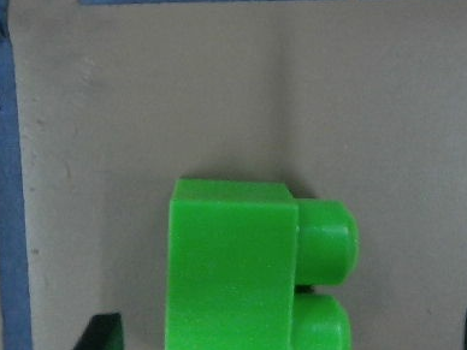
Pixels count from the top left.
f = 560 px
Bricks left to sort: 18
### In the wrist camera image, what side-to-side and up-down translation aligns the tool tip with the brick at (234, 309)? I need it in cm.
1.6 cm left, 0.3 cm up.

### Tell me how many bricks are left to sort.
18 bricks

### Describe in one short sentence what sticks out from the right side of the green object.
Two round studs stick out from its right side.

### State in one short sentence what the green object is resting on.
The green brick is resting on a flat greyish-brown surface.

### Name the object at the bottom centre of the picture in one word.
Brick

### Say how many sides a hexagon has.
Six sides

